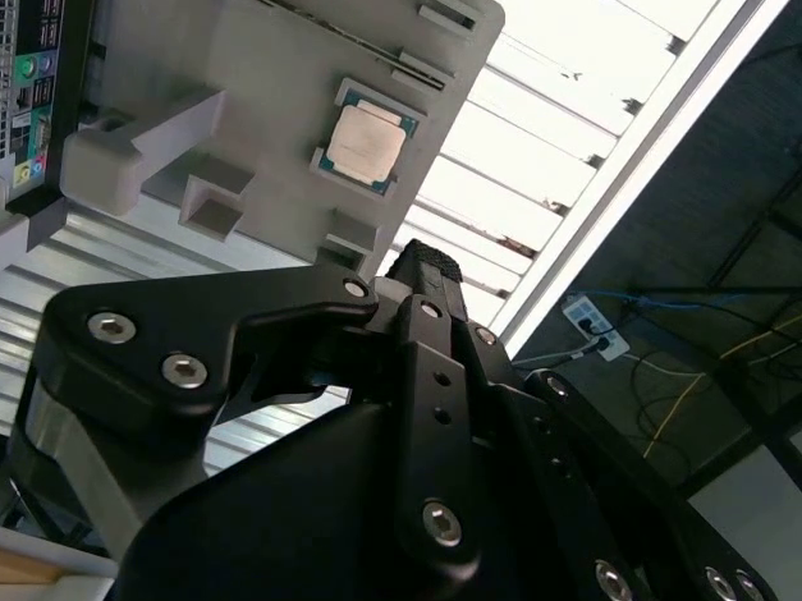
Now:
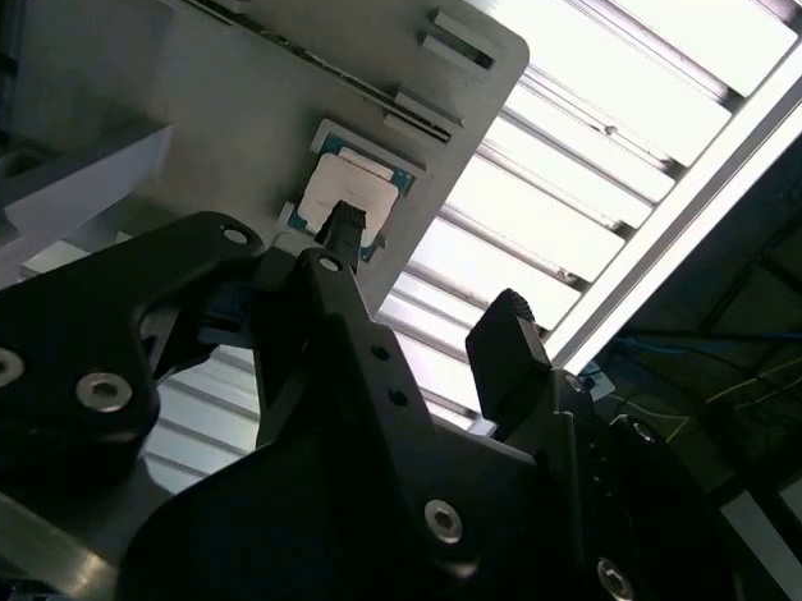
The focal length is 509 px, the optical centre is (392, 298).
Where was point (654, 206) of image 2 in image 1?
[617, 138]
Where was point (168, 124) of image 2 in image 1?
[222, 89]
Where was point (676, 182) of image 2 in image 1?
[634, 117]
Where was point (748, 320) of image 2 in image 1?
[760, 275]
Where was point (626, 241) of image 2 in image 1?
[597, 170]
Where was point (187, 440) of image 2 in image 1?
hidden
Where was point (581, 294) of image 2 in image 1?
[562, 219]
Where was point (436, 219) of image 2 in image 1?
[437, 157]
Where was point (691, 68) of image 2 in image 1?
[639, 20]
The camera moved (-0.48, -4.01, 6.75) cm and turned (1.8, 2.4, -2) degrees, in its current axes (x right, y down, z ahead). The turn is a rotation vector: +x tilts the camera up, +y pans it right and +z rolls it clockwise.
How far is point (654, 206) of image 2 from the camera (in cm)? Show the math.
Same point in image 1: (617, 138)
Lens distortion: small
Without the rotation = (617, 138) rotated by (-1.8, -2.4, 2) degrees = (595, 165)
Disparity in x = 595 - 654 = -59 px
Pixels from centre = 595 - 392 = 203 px
Depth = (focal length * move right - pixels from centre * move ahead) / disparity = (509 * (-0.48) - 203 * 6.75) / (-59) = (-244.32 - 1370.25) / (-59) = -1614.57 / (-59) = 27.4 cm
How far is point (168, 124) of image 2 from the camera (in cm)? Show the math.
Same point in image 1: (222, 89)
Lens distortion: small
Without the rotation = (222, 89) rotated by (-1.8, -2.4, 2) degrees = (207, 98)
Disparity in x = 207 - 168 = 39 px
Pixels from centre = 207 - 392 = -185 px
Depth = (focal length * move right - pixels from centre * move ahead) / disparity = (509 * (-0.48) - (-185) * 6.75) / 39 = (-244.32 - (-1248.75)) / 39 = 1004.43 / 39 = 25.8 cm
